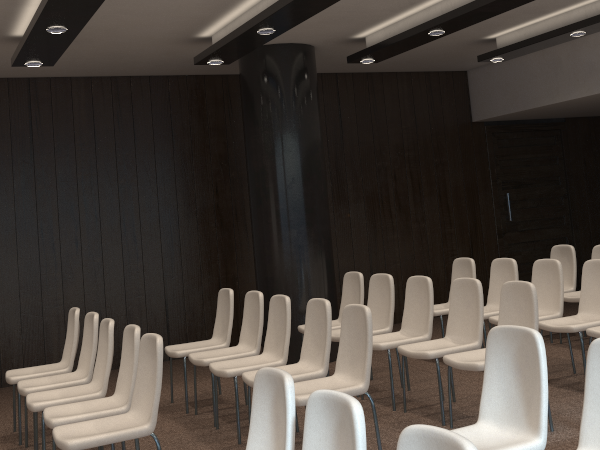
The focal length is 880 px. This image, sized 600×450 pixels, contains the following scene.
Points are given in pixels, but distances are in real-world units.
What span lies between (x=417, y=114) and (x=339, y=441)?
872 centimetres

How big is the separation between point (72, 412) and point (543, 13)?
219 inches

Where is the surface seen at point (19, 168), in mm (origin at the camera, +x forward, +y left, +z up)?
(9275, 2919, 600)

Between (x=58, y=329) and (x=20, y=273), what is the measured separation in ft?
2.31

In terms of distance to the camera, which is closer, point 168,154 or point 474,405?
point 474,405

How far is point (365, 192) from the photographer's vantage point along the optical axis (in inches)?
428

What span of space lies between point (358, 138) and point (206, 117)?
6.46 feet

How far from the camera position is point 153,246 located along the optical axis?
982cm

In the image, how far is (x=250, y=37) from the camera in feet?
23.1

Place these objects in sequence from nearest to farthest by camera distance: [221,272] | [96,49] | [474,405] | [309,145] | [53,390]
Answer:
1. [53,390]
2. [474,405]
3. [96,49]
4. [309,145]
5. [221,272]

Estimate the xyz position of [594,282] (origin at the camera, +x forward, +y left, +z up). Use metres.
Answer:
(6.86, -2.31, -0.45)

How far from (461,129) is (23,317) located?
584cm

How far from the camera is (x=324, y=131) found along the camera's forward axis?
420 inches

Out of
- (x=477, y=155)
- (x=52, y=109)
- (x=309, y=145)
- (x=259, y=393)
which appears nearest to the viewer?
(x=259, y=393)

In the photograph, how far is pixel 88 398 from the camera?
222 inches

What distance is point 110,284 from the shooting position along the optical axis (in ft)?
31.6

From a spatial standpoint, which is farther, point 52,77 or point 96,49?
point 52,77

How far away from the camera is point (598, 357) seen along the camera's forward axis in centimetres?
338

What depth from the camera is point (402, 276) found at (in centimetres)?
1105

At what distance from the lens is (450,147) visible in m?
11.4

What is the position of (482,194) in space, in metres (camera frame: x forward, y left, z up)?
(11.56, -2.42, 0.40)

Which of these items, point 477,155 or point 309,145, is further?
point 477,155

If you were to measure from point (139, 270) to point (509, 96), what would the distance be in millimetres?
4932
